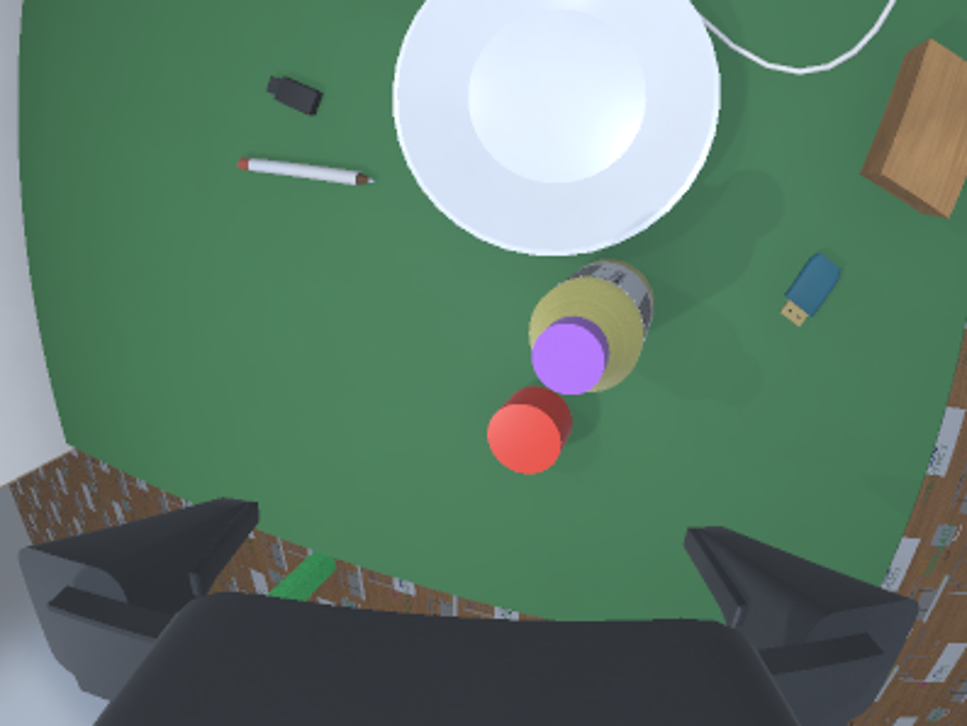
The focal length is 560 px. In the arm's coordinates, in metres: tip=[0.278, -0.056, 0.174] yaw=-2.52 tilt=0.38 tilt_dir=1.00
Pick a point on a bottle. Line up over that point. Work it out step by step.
Bottle: pixel (590, 327)
Where the gripper would land: (596, 345)
Error right in the image ≈ -0.004 m
Error up in the image ≈ 0.007 m
Image right, in the arm's axes = (cos(yaw), sin(yaw)) = (cos(-2.52), sin(-2.52)) = (-0.813, -0.582)
Image up, in the arm's axes = (-sin(yaw), cos(yaw)) = (0.582, -0.813)
Move = error right * image right + error up * image up = -0.004 * (-0.813, -0.582) + 0.007 * (0.582, -0.813) = (0.007, -0.003) m
Goal = tip + move = (0.278, -0.056) + (0.007, -0.003) = (0.285, -0.059) m
Distance to move = sqrt(0.007^2 + (-0.003)^2) = 0.008 m
Lined up before the move (within 0.02 m)? 0.008 < 0.02, so yes
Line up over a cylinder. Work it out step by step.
Cylinder: pixel (529, 429)
Where the gripper would land: (596, 345)
Error right in the image ≈ -0.044 m
Error up in the image ≈ -0.083 m
Image right, in the arm's axes = (cos(yaw), sin(yaw)) = (cos(-2.52), sin(-2.52)) = (-0.813, -0.582)
Image up, in the arm's axes = (-sin(yaw), cos(yaw)) = (0.582, -0.813)
Move = error right * image right + error up * image up = -0.044 * (-0.813, -0.582) + (-0.083) * (0.582, -0.813) = (-0.013, 0.093) m
Goal = tip + move = (0.278, -0.056) + (-0.013, 0.093) = (0.265, 0.037) m
Distance to move = sqrt((-0.013)^2 + 0.093^2) = 0.094 m
Lined up before the move (within 0.02 m)? 0.094 >= 0.02, so no
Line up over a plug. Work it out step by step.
Plug: pixel (809, 288)
Where the gripper would land: (596, 345)
Error right in the image ≈ 0.102 m
Error up in the image ≈ 0.023 m
Image right, in the arm's axes = (cos(yaw), sin(yaw)) = (cos(-2.52), sin(-2.52)) = (-0.813, -0.582)
Image up, in the arm's axes = (-sin(yaw), cos(yaw)) = (0.582, -0.813)
Move = error right * image right + error up * image up = 0.102 * (-0.813, -0.582) + 0.023 * (0.582, -0.813) = (-0.070, -0.078) m
Goal = tip + move = (0.278, -0.056) + (-0.070, -0.078) = (0.208, -0.134) m
Distance to move = sqrt((-0.070)^2 + (-0.078)^2) = 0.105 m
Lined up before the move (within 0.02 m)? 0.105 >= 0.02, so no
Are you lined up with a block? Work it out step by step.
Block: pixel (929, 130)
Where the gripper would land: (596, 345)
Error right in the image ≈ 0.147 m
Error up in the image ≈ 0.117 m
Image right, in the arm's axes = (cos(yaw), sin(yaw)) = (cos(-2.52), sin(-2.52)) = (-0.813, -0.582)
Image up, in the arm's axes = (-sin(yaw), cos(yaw)) = (0.582, -0.813)
Move = error right * image right + error up * image up = 0.147 * (-0.813, -0.582) + 0.117 * (0.582, -0.813) = (-0.051, -0.181) m
Goal = tip + move = (0.278, -0.056) + (-0.051, -0.181) = (0.227, -0.237) m
Distance to move = sqrt((-0.051)^2 + (-0.181)^2) = 0.188 m
Lined up (within 0.02 m)? 0.188 >= 0.02, so no
